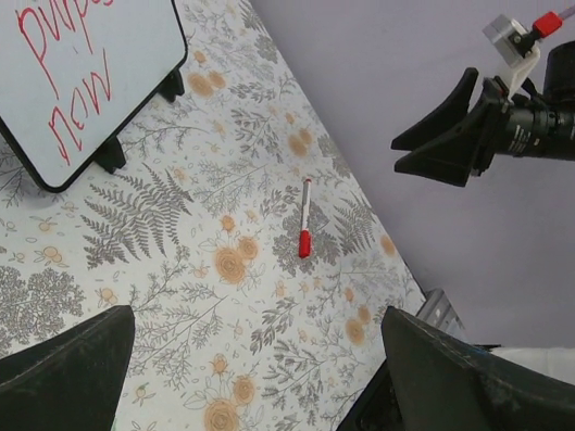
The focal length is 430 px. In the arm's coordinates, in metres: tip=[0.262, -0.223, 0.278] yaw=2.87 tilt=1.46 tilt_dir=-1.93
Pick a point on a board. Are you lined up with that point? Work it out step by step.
Board: pixel (61, 71)
Going straight down, the gripper lands at: (42, 425)
Error right in the image ≈ -0.080 m, ignoring height (the point only appears right of the landing spot because of the viewpoint)
Error up in the image ≈ 0.266 m
Image right, in the arm's axes = (cos(yaw), sin(yaw)) = (cos(2.87), sin(2.87)) = (-0.963, 0.268)
Image up, in the arm's axes = (-sin(yaw), cos(yaw)) = (-0.268, -0.963)
Move = error right * image right + error up * image up = -0.080 * (-0.963, 0.268) + 0.266 * (-0.268, -0.963) = (0.006, -0.278) m
Target = tip + move = (0.262, -0.223) + (0.006, -0.278) = (0.268, -0.501) m
Distance to move = sqrt(0.006^2 + (-0.278)^2) = 0.278 m
Lined up (within 0.02 m)? 0.278 >= 0.02, so no
